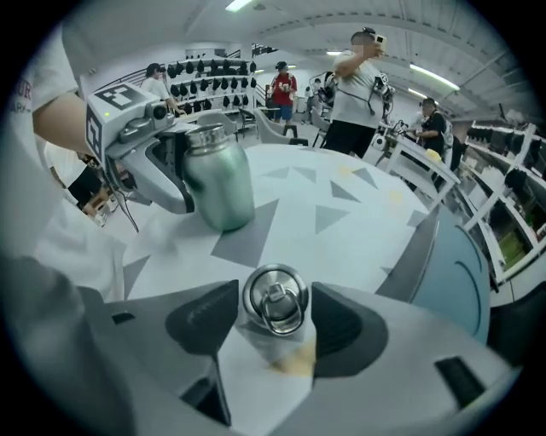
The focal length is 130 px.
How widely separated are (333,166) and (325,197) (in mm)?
141

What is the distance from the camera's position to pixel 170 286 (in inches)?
4.46

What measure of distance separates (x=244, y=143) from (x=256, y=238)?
2.820m

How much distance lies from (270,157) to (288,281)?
319 millimetres

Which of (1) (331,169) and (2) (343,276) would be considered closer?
(2) (343,276)

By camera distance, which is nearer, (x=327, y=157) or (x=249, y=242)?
(x=249, y=242)

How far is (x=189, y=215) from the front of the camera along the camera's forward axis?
183 millimetres

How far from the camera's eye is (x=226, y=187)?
4.75 inches

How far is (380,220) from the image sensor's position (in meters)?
0.179

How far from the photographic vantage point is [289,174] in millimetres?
262

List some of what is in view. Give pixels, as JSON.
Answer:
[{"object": "lid", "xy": [275, 301]}]

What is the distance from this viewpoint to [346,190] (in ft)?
0.753

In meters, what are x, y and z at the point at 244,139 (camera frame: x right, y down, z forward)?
(-0.719, -1.816, 2.598)

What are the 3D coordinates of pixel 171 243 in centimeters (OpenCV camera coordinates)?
(-14.8, 3.5, 14.9)

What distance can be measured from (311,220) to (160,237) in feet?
0.753

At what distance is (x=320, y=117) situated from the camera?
1418mm

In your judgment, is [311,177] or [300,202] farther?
[311,177]

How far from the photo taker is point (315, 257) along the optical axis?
0.466ft
